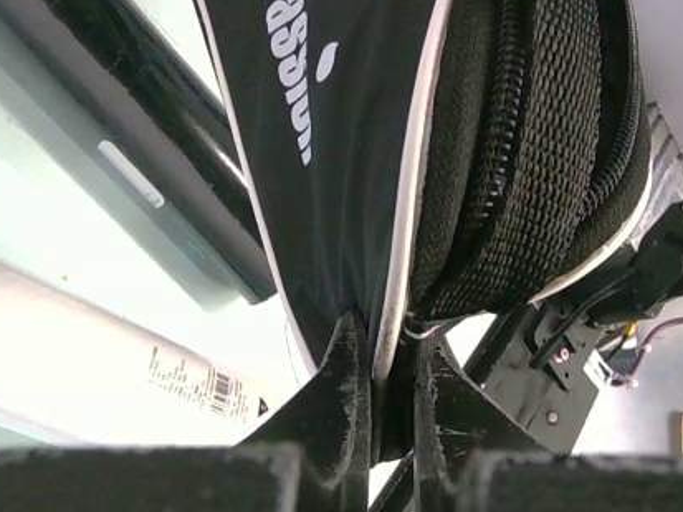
[INFO] distance from camera to the white-piped hem seen at (404, 232) (inches): 4.9
[INFO] the surface at (86, 179) ↔ the white-piped hem seen at (404, 232) distance (inches): 11.4
[INFO] the surface at (318, 76) vs the surface at (584, 14) farther: surface at (318, 76)
